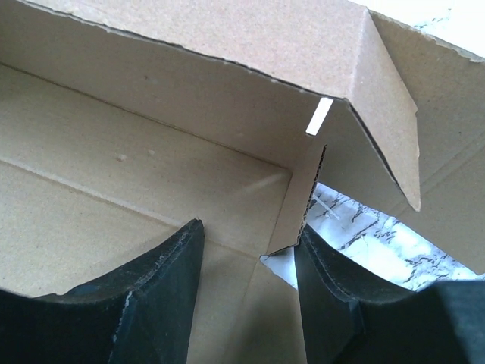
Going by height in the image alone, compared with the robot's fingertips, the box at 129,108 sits higher.
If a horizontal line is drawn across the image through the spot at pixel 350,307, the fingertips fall above it.
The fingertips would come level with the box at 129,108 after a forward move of 2.2 in.
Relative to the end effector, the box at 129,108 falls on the left.
